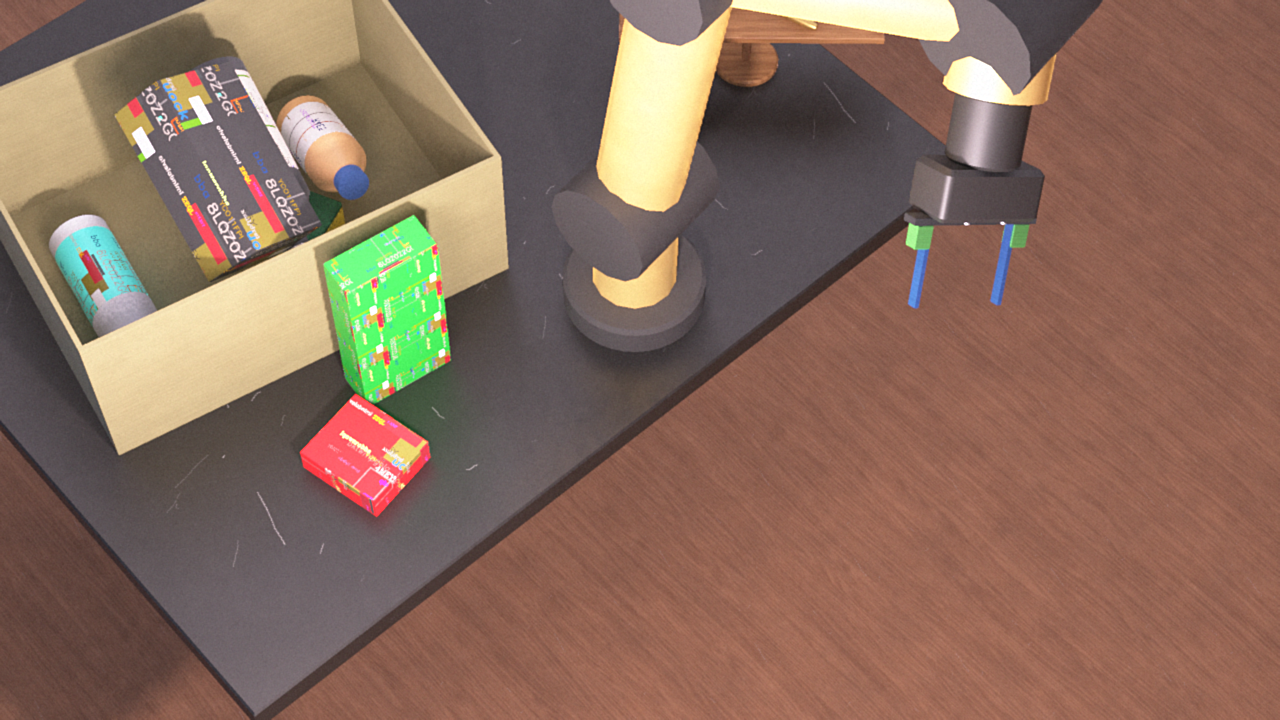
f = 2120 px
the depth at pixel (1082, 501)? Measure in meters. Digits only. 2.63
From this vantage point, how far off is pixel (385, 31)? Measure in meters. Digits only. 2.01
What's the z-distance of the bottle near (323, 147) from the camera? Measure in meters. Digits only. 1.98
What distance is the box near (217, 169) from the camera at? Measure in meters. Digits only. 1.82
